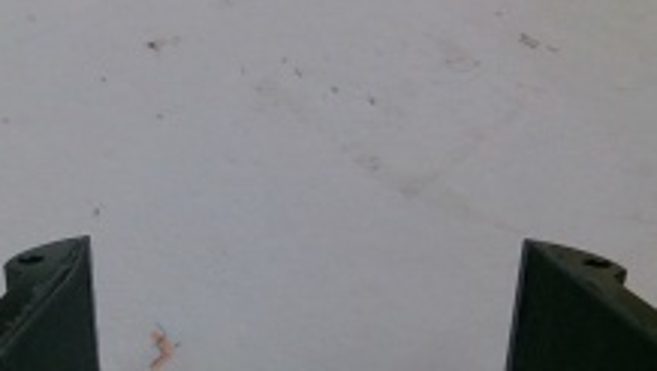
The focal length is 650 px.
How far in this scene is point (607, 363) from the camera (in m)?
0.08

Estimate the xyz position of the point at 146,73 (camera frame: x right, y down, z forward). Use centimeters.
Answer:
(-6.9, -4.2, 24.6)

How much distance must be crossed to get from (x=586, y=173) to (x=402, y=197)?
0.06 metres

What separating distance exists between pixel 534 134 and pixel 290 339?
0.394ft

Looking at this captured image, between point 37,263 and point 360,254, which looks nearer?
point 37,263

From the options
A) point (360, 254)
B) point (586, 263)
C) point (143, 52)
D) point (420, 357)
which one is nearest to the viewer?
point (586, 263)

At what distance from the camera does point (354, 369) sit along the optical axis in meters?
0.16

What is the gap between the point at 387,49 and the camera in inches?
10.58

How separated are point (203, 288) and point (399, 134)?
9.2 centimetres

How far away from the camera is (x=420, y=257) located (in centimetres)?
19.1

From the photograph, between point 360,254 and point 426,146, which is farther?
point 426,146

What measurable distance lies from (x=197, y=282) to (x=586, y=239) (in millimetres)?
115

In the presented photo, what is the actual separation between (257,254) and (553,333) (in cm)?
10.5

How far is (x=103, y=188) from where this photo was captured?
0.657ft

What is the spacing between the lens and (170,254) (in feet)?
0.60

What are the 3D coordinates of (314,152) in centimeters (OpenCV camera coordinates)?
(-0.5, -1.1, 22.1)

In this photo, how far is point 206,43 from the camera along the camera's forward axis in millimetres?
262

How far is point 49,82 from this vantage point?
0.24 meters

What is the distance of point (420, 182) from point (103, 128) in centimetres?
10.9

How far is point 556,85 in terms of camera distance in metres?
0.26

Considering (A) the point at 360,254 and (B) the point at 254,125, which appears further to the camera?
(B) the point at 254,125

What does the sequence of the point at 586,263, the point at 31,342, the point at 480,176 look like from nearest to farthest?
the point at 31,342 < the point at 586,263 < the point at 480,176

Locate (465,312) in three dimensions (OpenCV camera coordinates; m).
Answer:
(0.036, 0.034, 0.179)
